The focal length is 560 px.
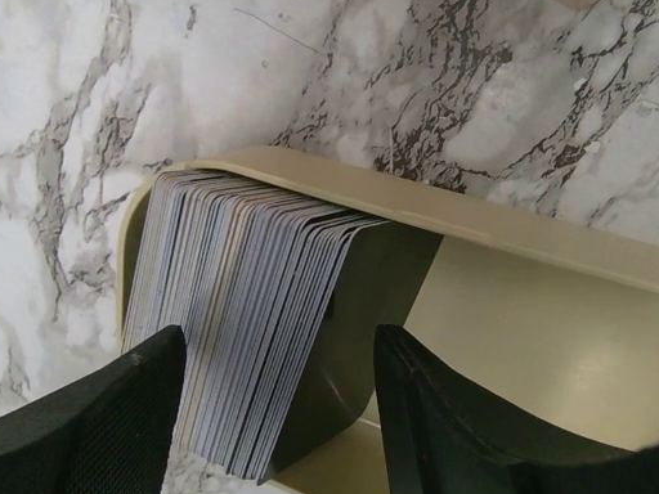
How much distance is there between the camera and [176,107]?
20.0 centimetres

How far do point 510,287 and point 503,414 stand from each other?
0.092 meters

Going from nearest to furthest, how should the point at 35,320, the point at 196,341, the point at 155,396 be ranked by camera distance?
the point at 155,396, the point at 196,341, the point at 35,320

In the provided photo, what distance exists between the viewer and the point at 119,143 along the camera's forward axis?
213mm

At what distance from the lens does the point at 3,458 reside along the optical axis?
6.2 cm

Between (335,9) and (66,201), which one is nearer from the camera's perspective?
(335,9)

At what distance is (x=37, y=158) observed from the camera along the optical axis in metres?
0.230

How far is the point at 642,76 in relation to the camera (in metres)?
0.149

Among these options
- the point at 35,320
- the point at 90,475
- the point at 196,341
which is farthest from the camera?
the point at 35,320

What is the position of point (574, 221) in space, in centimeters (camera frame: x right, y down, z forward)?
(7.1, -0.7, 16.4)

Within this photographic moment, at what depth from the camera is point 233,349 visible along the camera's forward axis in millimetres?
148

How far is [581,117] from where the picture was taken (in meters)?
0.156

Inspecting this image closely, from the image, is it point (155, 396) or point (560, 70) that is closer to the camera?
point (155, 396)

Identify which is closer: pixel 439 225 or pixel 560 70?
pixel 439 225

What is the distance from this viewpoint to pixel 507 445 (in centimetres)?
7.2

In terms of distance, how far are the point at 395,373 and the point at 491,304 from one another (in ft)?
0.212

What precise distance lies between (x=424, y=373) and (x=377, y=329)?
51mm

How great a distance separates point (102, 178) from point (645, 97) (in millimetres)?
188

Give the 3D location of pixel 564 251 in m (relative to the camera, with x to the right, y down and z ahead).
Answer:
(0.054, 0.001, 0.131)

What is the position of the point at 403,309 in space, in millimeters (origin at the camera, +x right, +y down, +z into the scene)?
(24, 20, 181)

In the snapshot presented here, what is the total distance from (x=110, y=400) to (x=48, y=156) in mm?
171

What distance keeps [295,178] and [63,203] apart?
13.4cm

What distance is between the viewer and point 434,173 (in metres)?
0.175
